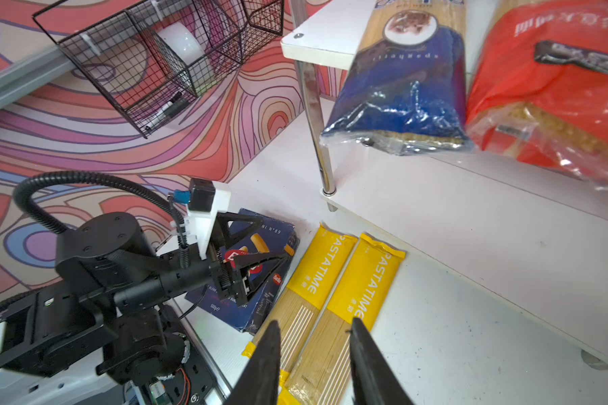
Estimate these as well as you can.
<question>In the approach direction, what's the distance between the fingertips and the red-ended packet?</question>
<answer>5.6 cm.</answer>
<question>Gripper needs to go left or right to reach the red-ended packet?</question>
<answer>Right.</answer>
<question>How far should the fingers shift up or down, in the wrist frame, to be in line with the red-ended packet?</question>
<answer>7.6 cm up.</answer>
